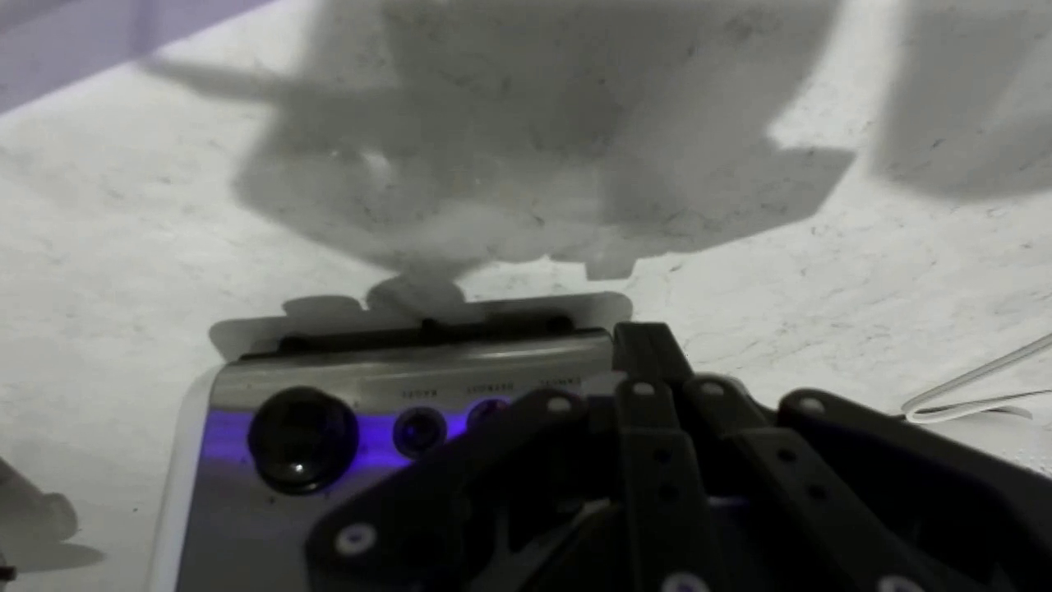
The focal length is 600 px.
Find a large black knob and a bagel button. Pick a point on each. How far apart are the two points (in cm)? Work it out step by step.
Large black knob: at (302, 440), depth ≈ 16.8 cm
Bagel button: at (419, 432), depth ≈ 18.6 cm
Gap in the image plane ≈ 2.9 cm
Depth gap = 18.6 - 16.8 = 1.8 cm
Total distance = √(gap in the image plane² + depth gap²) = √(2.9² + 1.8²) = 3.4 cm
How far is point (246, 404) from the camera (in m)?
0.191
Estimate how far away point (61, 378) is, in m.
0.234
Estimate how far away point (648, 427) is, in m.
0.108
